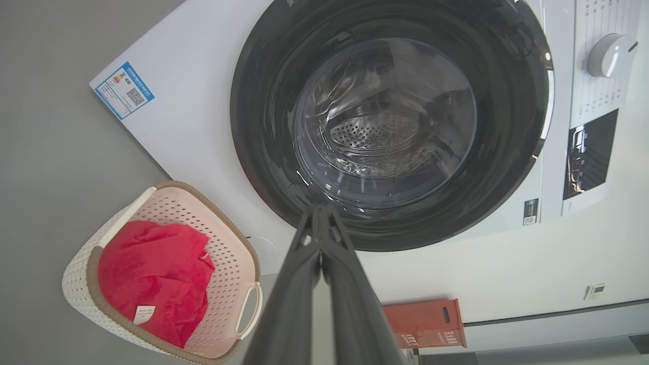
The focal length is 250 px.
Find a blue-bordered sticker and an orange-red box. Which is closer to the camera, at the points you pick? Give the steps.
Blue-bordered sticker: pixel (124, 93), depth ≈ 43.4 cm
Orange-red box: pixel (424, 322), depth ≈ 129.1 cm
Depths: 43.4 < 129.1
Answer: blue-bordered sticker
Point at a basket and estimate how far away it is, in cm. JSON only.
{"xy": [170, 204], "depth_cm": 44.5}
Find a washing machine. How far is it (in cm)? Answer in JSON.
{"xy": [416, 112], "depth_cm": 40.0}
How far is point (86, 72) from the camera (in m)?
0.46
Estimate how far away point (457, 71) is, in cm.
33.4
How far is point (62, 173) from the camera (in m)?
0.38
